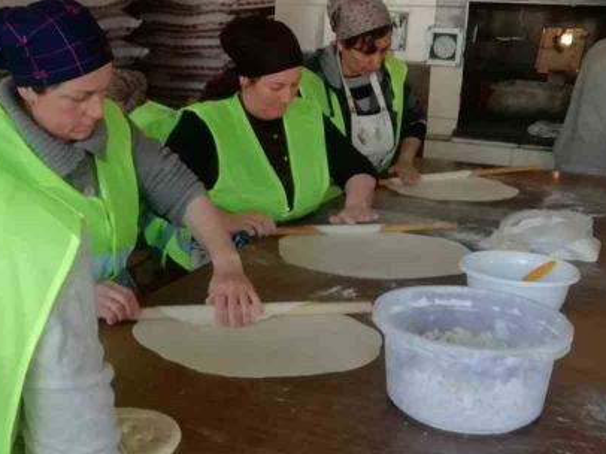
Distance from camera: which is greater, the woman wearing black headscarf @ (x=269, y=136) or point (x=21, y=56)?
the woman wearing black headscarf @ (x=269, y=136)
Need the closer of the wooden rolling pin @ (x=267, y=306) and the clear plastic bowl @ (x=469, y=368) to the camera.
the clear plastic bowl
Pick the nearer of the flattened dough round @ (x=266, y=345) and point (x=330, y=170).
the flattened dough round @ (x=266, y=345)
How far is the woman wearing black headscarf @ (x=269, y=136) to the wooden rolling pin @ (x=267, y=306)?
108 cm
Need to know the nearer one: point (x=0, y=377) or the woman wearing purple knit hat @ (x=94, y=151).
point (x=0, y=377)
depth of point (x=553, y=236)
313 cm
Distance, the clear plastic bowl @ (x=469, y=368) to the woman wearing purple knit hat @ (x=94, y=151)?
114 cm
